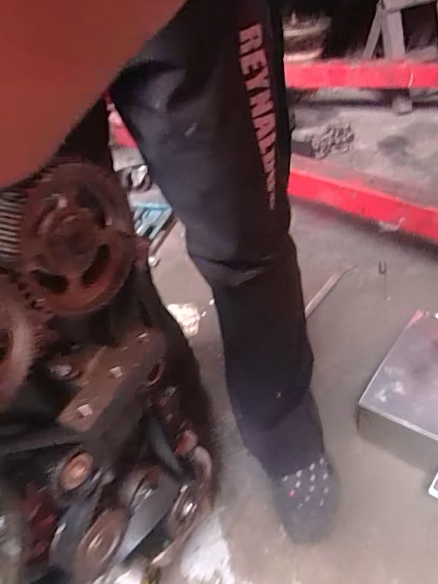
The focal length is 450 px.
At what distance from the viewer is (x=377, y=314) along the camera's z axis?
3.195 ft

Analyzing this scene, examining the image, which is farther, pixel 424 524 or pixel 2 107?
pixel 424 524

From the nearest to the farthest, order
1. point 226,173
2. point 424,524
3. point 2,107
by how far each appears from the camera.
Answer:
point 2,107 → point 226,173 → point 424,524

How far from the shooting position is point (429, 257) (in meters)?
1.065

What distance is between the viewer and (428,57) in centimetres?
151.2

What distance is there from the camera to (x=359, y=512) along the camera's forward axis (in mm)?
682

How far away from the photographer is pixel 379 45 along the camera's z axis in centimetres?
157.9

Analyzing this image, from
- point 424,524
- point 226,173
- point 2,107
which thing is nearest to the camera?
point 2,107

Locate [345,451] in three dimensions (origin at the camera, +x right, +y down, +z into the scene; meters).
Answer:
(0.233, 0.292, 0.769)

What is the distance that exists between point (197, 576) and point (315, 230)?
0.886 meters

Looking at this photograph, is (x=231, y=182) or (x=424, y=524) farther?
(x=424, y=524)

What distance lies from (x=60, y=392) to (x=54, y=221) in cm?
17.9

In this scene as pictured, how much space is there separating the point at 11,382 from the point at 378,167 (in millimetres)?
1335

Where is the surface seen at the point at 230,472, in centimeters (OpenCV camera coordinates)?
(2.5, 32.2, 76.6)

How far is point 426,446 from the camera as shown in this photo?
696mm

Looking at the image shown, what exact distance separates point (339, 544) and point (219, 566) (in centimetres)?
19.2

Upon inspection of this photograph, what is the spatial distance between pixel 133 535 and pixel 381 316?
2.311ft

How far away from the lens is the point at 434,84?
1480mm

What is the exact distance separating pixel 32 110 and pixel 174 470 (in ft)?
1.500

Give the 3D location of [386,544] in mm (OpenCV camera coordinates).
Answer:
(264, 396, 640)

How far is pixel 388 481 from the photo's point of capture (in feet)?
2.312

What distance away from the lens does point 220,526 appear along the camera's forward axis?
0.710 m
